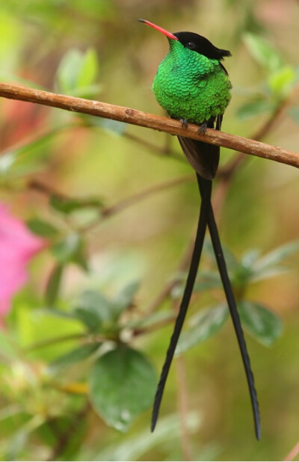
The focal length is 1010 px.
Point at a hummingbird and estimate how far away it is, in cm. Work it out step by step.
Location: (201, 106)
Endpoints: (189, 34), (258, 438)
Span in pixels = sqrt((258 - 189)**2 + (438 - 34)**2) = 410 px
Physical span ~ 19.7 cm
Distance from the camera = focal length * physical span / span in pixels = 1010 * 19.7 / 410 = 48.5 cm
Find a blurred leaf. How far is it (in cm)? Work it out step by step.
Location: (122, 386)
Endpoints: (116, 427), (127, 347)
Span in pixels = sqrt((127 - 116)**2 + (427 - 347)**2) = 81 px
Physical span ~ 4.4 cm
Distance from the camera = focal length * physical span / span in pixels = 1010 * 4.4 / 81 = 54.9 cm
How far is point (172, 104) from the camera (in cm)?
48.7
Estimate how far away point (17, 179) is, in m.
0.62
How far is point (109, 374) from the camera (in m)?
0.55
